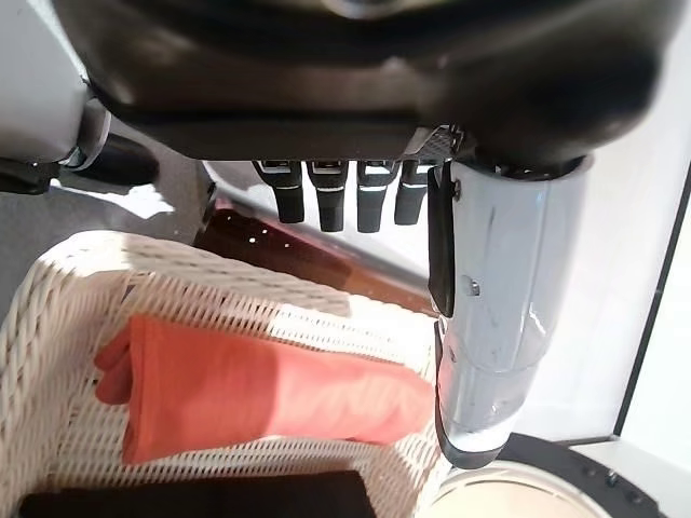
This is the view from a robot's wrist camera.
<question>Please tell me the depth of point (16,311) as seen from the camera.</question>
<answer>Maybe 14.0 centimeters.</answer>
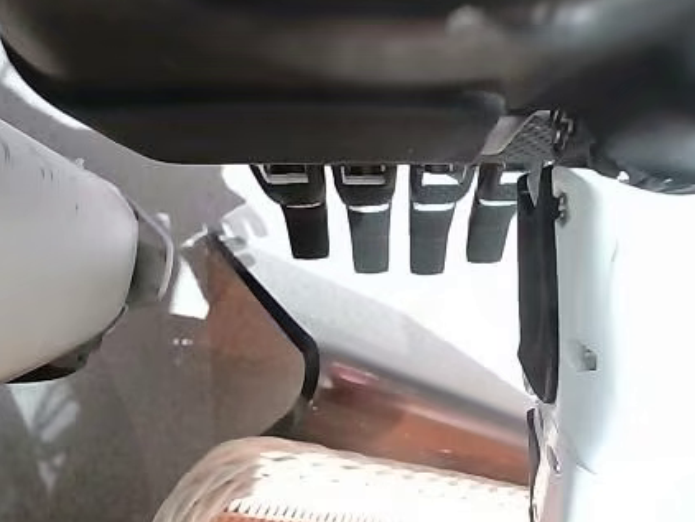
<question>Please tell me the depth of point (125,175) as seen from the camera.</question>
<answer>Maybe 55.2 centimeters.</answer>
